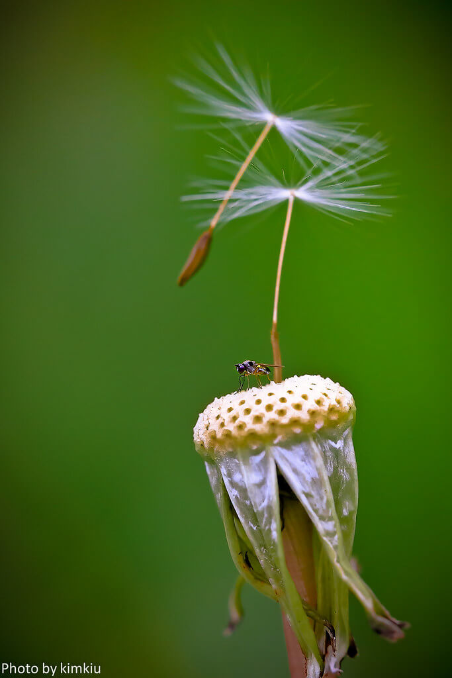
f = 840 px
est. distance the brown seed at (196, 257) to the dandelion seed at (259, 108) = 18 mm
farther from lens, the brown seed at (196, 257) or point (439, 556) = Point (439, 556)
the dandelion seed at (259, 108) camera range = 53 mm
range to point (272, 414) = 40 mm
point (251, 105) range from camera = 54 mm
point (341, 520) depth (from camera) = 40 mm
